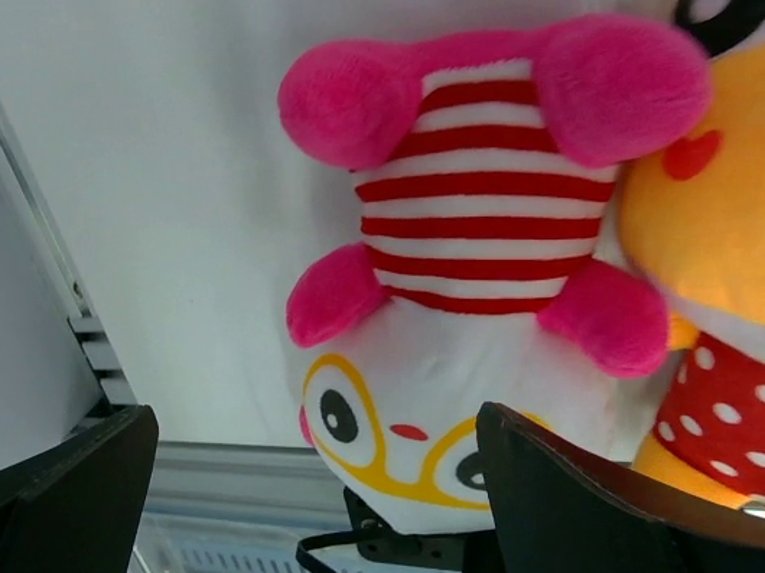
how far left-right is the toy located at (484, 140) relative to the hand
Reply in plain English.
My estimate is 48 millimeters to the right.
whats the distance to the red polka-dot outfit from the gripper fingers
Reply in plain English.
Something like 150 millimeters.
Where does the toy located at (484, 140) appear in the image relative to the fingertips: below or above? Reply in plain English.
In the image, the toy located at (484, 140) is above the fingertips.
